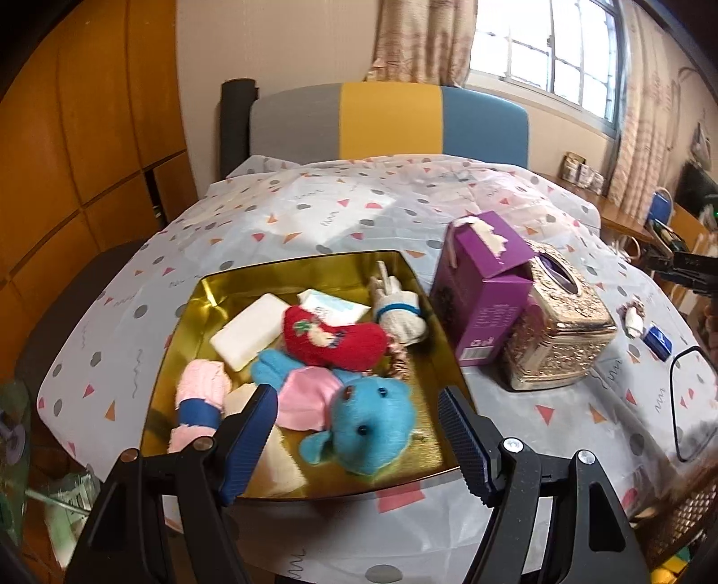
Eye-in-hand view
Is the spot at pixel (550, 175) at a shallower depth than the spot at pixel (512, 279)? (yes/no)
no
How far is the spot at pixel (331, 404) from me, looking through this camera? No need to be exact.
20 cm
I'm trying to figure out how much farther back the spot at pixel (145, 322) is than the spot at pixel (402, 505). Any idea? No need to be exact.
17 cm
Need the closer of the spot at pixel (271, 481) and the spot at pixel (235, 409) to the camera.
the spot at pixel (271, 481)
